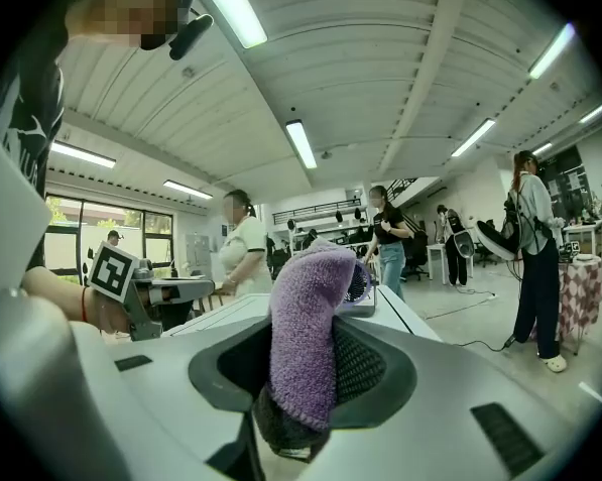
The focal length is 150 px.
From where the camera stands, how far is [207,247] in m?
4.527

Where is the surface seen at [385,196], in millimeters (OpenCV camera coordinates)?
(914, -481, 1482)

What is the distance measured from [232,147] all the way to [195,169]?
102.8cm

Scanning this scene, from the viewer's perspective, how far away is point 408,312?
0.398m

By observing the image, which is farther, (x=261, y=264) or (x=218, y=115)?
(x=218, y=115)

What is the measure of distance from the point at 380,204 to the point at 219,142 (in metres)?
2.572

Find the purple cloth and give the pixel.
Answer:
(307,306)

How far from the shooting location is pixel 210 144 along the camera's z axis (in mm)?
2061

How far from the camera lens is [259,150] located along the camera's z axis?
8.153 feet

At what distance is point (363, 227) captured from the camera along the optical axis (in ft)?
10.684

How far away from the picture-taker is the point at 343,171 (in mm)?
3675

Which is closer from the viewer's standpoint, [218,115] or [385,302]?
[385,302]

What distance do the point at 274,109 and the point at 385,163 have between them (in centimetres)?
270.8

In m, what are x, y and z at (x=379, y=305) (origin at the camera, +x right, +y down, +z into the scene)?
(0.295, 0.243, 0.508)

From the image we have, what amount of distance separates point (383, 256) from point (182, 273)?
497.1cm

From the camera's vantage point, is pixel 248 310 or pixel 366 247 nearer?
pixel 248 310

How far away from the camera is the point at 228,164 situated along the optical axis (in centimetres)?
273.7

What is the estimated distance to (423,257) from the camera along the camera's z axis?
2947mm
